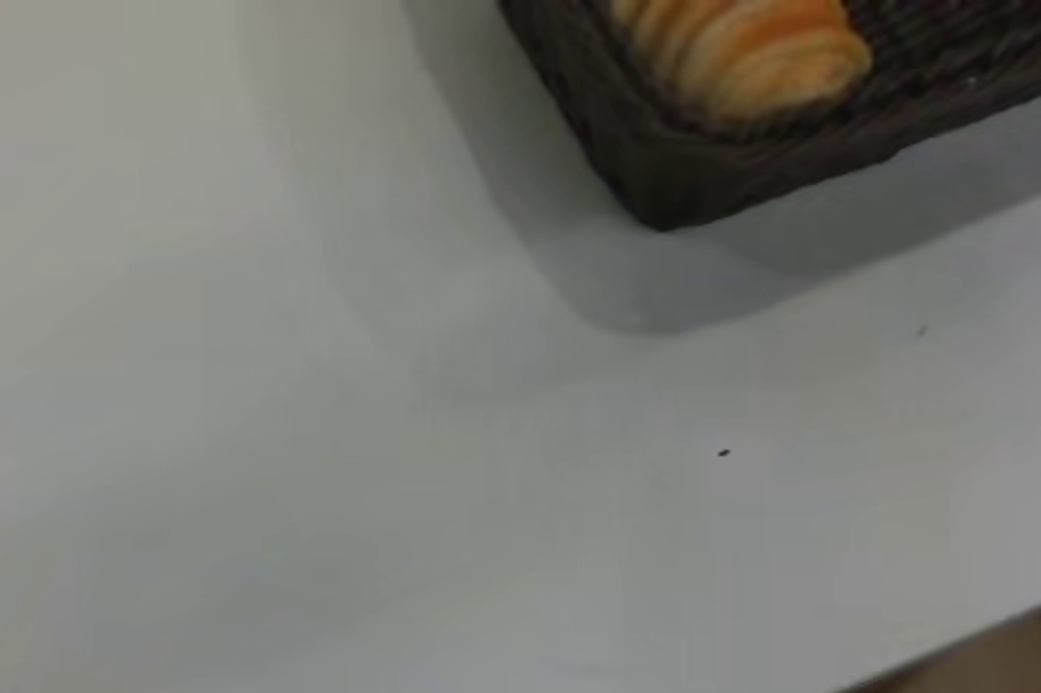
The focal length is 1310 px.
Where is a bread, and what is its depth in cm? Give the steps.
Location: (745, 44)
Edge pixels: (635, 67), (870, 67)
Size in pixels = 870 - 635 = 235 px
Actual size ~ 7.1 cm
Distance from the camera = focal length * actual size / size in pixels = 1310 * 7.1 / 235 = 39.6 cm
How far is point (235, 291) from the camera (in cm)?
47.2
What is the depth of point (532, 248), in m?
0.479
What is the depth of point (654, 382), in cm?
46.0
